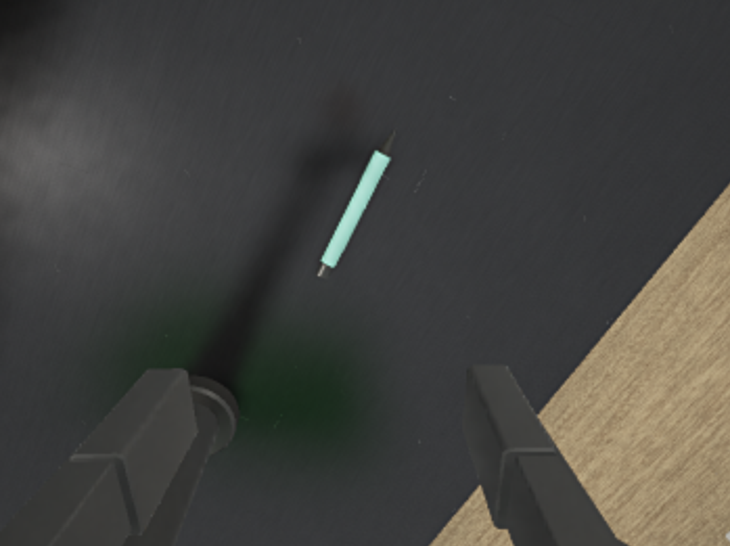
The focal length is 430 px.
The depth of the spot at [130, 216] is 37.2 centimeters.
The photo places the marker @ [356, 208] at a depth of 36.5 centimeters.
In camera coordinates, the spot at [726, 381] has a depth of 121.4 centimeters.
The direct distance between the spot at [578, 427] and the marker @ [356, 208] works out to 120.1 centimeters.
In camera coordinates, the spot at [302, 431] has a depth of 46.2 centimeters.
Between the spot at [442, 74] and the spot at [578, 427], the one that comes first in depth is the spot at [442, 74].
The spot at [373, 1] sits 32.5 centimeters from the camera.
